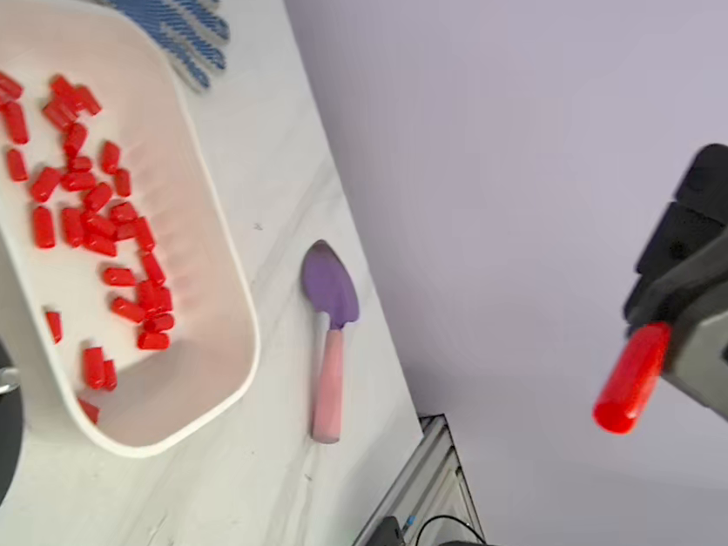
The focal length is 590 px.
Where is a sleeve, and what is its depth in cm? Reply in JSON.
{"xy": [630, 380], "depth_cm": 13.0}
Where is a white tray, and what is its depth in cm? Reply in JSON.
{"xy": [219, 334], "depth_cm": 42.5}
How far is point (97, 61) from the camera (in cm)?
39.9
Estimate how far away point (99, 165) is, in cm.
41.2
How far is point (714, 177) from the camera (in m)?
0.190
